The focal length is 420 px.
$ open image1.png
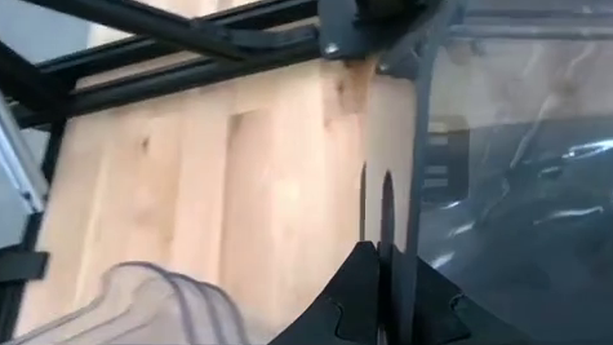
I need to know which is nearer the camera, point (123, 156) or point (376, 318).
point (376, 318)
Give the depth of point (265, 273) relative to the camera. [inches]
12.6
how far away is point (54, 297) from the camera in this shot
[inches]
14.7
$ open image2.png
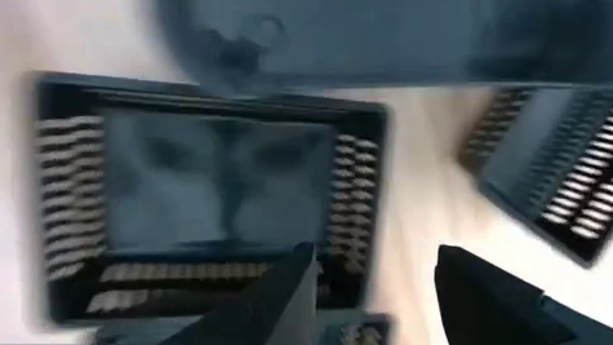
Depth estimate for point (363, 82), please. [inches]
9.5
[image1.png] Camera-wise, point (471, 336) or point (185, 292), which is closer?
point (471, 336)
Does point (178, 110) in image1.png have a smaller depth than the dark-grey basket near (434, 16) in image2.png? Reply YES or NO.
NO
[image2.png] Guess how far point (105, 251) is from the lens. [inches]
9.6
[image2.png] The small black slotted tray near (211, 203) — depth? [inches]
9.8
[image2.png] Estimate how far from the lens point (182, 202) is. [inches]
9.7
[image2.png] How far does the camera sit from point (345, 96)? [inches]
9.9
